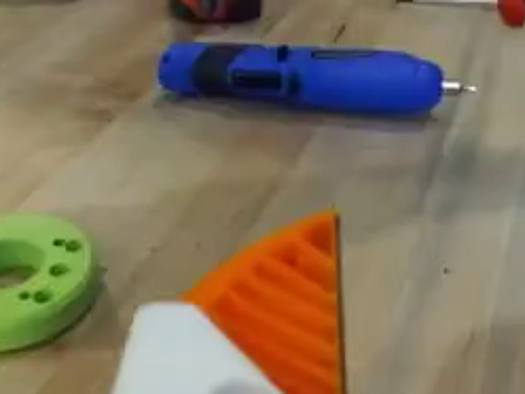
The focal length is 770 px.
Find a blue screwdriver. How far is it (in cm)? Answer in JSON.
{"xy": [310, 77], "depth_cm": 54.1}
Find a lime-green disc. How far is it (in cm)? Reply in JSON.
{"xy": [3, 282], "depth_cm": 40.3}
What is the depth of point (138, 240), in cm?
43.8
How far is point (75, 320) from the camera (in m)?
0.380
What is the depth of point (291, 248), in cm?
17.4
